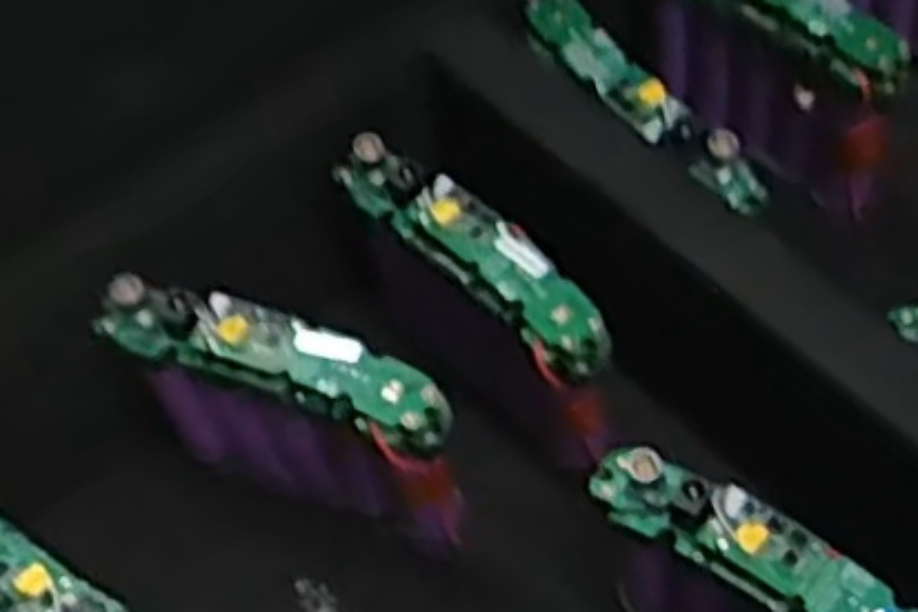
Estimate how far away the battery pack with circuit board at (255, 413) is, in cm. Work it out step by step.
Edges: (93, 329), (449, 465)
Physical size: about 12.7 cm
Apparent size = sqrt((449 - 93)^2 + (465 - 329)^2) = 381 px
Focal length: about 1330 px
Depth = focal length * physical size / apparent size = 1330 * 12.7 / 381 = 44.3 cm
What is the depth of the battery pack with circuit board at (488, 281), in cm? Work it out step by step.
Edges: (332, 174), (607, 408)
Physical size: about 12.4 cm
Apparent size = sqrt((607 - 332)^2 + (408 - 174)^2) = 361 px
Depth = focal length * physical size / apparent size = 1330 * 12.4 / 361 = 45.7 cm
